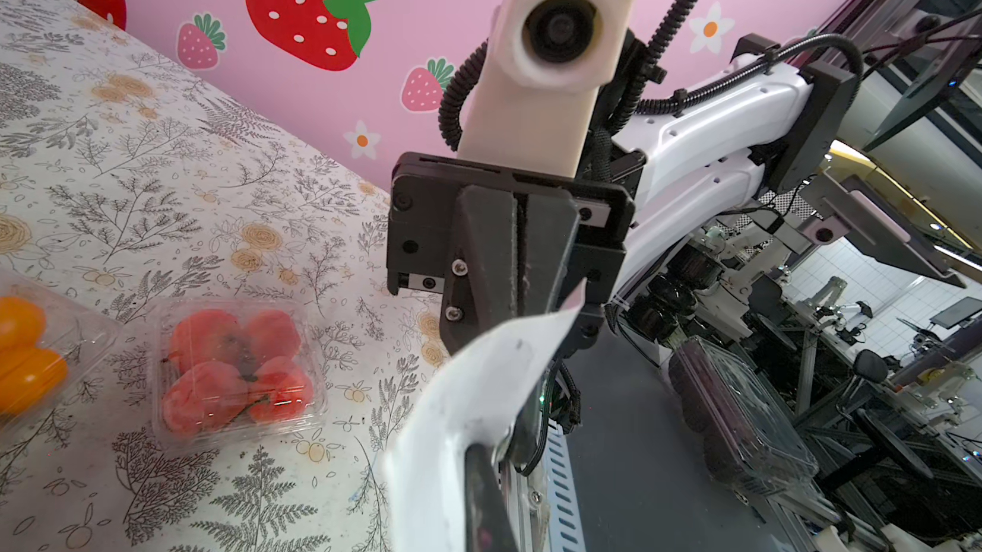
Q: What's the spacing between the jaw tips and the small peach punnet seen at column 237, row 369? [mm]
A: 216
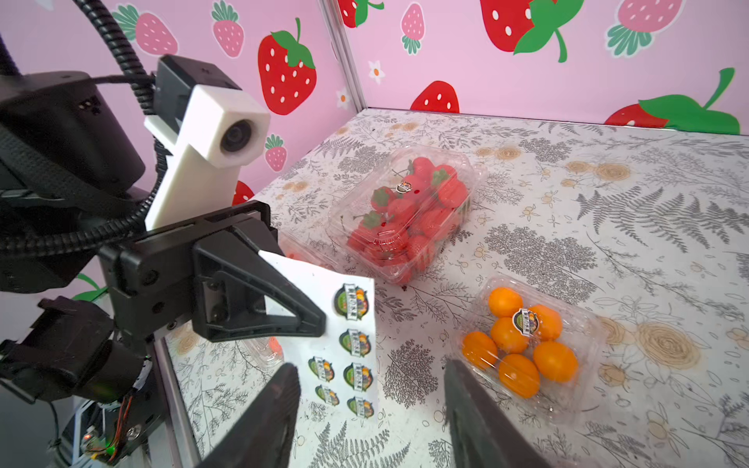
Q: What's the spacing between the jaw tips and the orange punnet seen at column 576, row 324? [mm]
A: 272
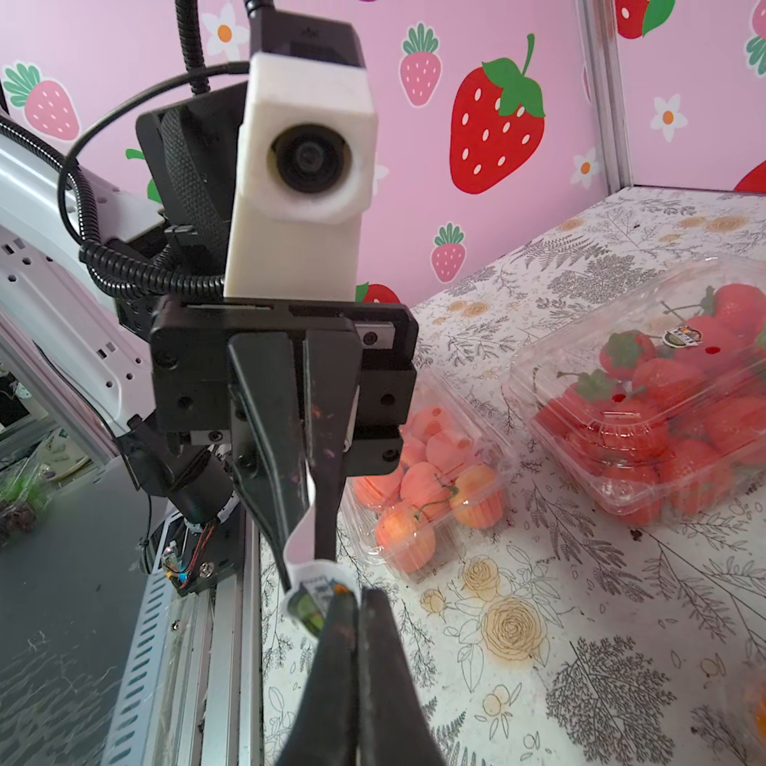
Q: What's the spacing between the jaw tips and the strawberry lid seen at column 678, row 336? [mm]
A: 300
